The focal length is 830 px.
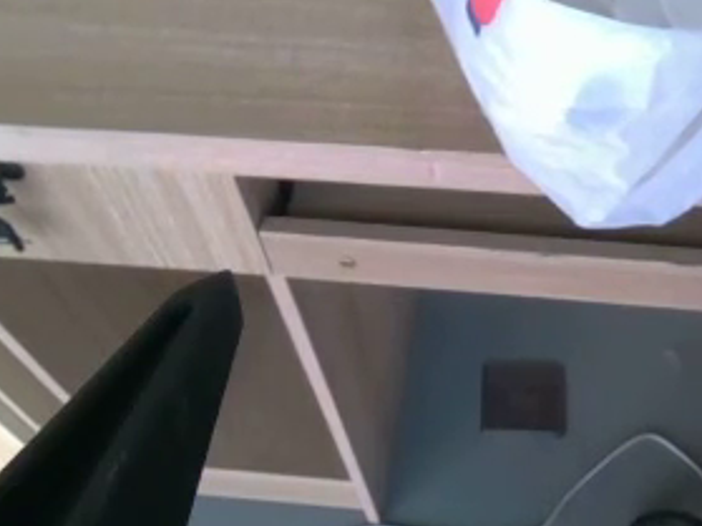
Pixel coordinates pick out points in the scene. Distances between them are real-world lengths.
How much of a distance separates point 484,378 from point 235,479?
36.7cm

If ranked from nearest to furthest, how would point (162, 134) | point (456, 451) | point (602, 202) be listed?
point (602, 202) < point (162, 134) < point (456, 451)

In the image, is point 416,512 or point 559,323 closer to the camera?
point 416,512

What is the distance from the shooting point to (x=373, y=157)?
46.9 centimetres

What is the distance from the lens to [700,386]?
1106 mm

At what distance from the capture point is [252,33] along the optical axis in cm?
53.1

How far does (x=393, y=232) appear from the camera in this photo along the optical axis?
56.1cm

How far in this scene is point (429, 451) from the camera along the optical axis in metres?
1.111

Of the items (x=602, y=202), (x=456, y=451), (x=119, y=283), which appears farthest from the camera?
(x=456, y=451)

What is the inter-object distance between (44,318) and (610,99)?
0.649 metres

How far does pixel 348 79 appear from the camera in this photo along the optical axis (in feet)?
1.638

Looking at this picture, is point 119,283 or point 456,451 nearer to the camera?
point 119,283

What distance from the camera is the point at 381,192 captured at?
56.2 cm

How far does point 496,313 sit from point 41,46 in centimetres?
82.0

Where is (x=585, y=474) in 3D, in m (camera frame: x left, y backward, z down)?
(-0.314, -1.059, 0.285)

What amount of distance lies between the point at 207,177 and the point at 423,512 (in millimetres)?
681

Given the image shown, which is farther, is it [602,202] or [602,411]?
[602,411]

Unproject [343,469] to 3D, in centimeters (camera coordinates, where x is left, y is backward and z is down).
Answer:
(0.8, -101.1, 25.5)

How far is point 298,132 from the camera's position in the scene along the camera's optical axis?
1.568 feet

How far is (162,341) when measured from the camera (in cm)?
11.6

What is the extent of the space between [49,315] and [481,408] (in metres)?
0.571

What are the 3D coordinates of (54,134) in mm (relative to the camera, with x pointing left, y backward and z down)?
(165, -504, -71)

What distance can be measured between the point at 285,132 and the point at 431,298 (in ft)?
2.621
